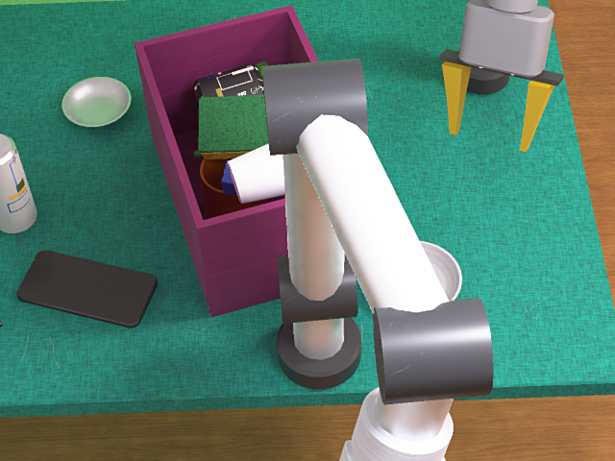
### Say the depth of the sponge located at <231, 126>.
Options: 89 cm | 55 cm | 34 cm | 144 cm
144 cm

### Camera distance of the bowl located at <96, 102>?
Options: 81 cm | 165 cm | 116 cm
165 cm

### Along the viewing direction, how far away is the phone located at <87, 288>?
Options: 146 cm | 75 cm
146 cm

